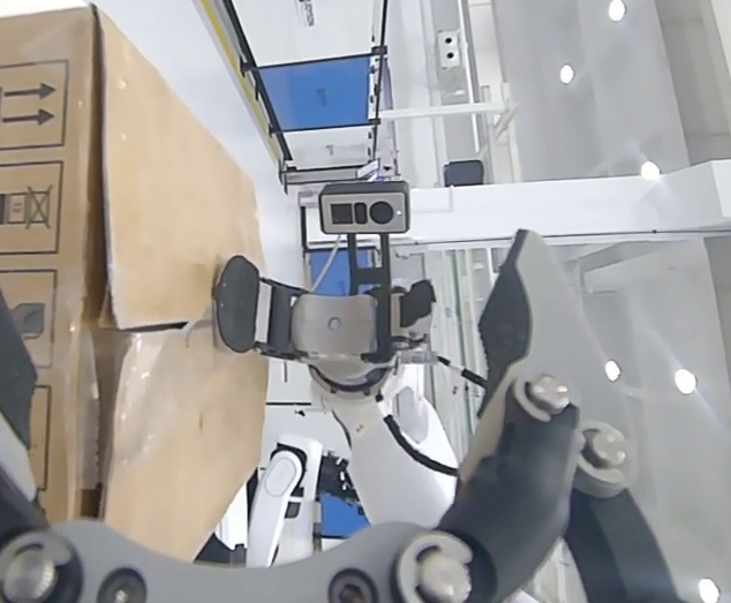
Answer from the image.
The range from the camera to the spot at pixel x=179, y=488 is 23.7 centimetres.
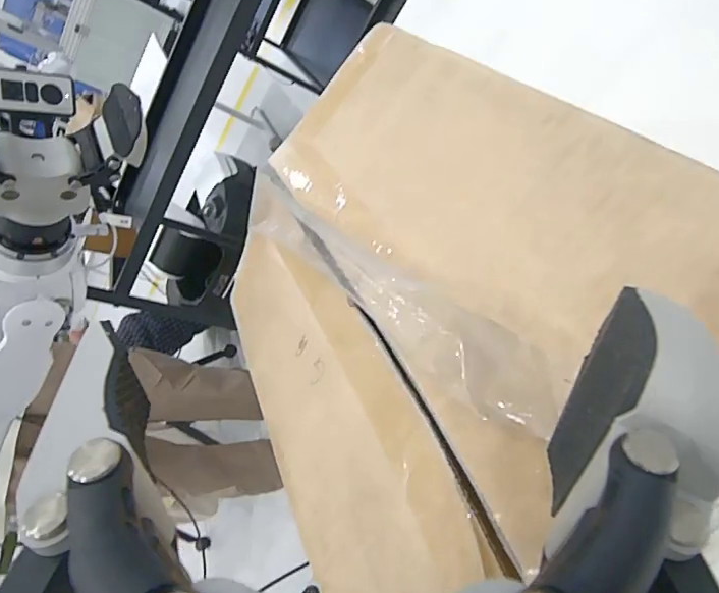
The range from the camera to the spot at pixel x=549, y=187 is 18.6 centimetres.
